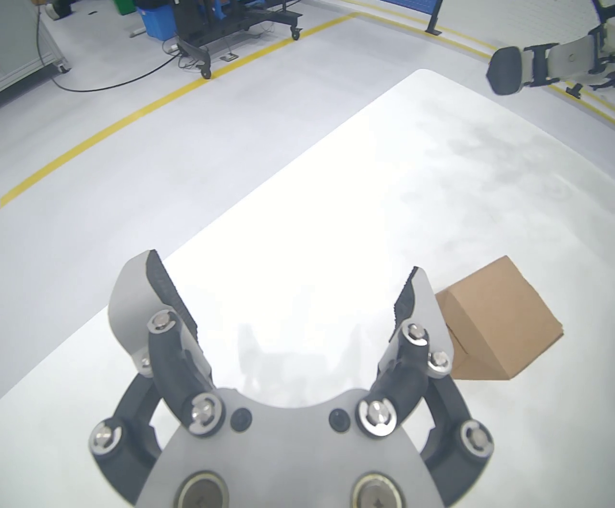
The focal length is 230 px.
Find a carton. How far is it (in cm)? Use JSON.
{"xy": [499, 319], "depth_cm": 18.3}
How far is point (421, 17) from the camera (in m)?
2.162
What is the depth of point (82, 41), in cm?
206.0
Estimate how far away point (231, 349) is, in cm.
23.2
